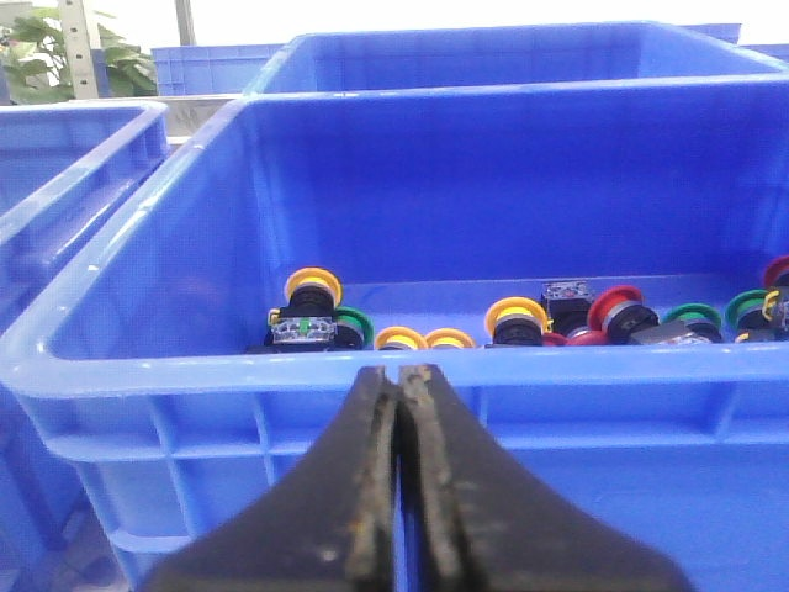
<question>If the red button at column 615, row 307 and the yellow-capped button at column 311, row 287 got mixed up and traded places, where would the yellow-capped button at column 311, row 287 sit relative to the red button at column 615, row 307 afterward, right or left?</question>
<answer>Right</answer>
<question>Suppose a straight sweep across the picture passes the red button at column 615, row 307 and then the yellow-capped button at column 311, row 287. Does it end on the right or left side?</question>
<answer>Left</answer>
